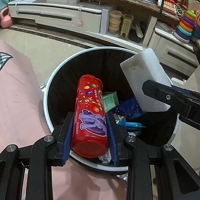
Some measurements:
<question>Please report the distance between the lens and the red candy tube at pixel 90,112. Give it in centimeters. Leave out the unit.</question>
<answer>10.0</answer>
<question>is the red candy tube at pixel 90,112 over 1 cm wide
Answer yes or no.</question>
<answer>yes</answer>
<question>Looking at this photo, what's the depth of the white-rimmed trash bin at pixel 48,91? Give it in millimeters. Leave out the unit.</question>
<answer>170</answer>
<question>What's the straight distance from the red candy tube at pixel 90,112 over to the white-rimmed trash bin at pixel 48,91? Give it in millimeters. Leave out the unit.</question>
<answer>90</answer>
